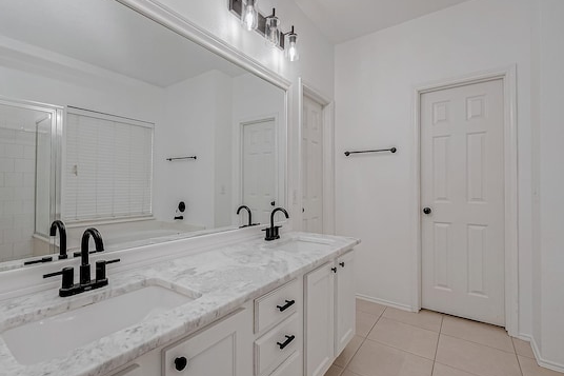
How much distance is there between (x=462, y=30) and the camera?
8.31ft

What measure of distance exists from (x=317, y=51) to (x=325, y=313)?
7.88ft

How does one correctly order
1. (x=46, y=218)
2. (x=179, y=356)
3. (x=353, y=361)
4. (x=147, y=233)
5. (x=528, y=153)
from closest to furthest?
1. (x=179, y=356)
2. (x=46, y=218)
3. (x=147, y=233)
4. (x=353, y=361)
5. (x=528, y=153)

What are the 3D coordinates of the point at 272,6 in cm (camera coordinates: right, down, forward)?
(-9, -138, 204)

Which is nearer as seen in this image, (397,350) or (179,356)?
(179,356)

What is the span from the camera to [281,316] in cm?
119

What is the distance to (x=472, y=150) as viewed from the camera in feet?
8.40

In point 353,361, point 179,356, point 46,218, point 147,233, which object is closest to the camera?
point 179,356

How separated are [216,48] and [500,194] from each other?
8.39 ft

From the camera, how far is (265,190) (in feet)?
6.70

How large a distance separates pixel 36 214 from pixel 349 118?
2.81 metres

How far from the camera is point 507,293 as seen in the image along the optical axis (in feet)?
7.78

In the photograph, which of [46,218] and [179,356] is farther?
[46,218]

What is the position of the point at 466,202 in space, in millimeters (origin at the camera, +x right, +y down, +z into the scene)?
(1652, 130, 2595)

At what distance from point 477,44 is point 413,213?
61.5 inches

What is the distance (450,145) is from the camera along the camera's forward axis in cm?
265

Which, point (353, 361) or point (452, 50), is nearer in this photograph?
point (353, 361)

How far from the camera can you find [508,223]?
236 cm

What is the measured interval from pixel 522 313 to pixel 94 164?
3.12 m

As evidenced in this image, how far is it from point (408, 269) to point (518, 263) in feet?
2.60

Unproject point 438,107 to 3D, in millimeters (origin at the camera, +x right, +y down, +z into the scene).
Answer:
(1471, -765, 2700)

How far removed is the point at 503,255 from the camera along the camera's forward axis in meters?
2.44

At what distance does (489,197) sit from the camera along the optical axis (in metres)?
2.50
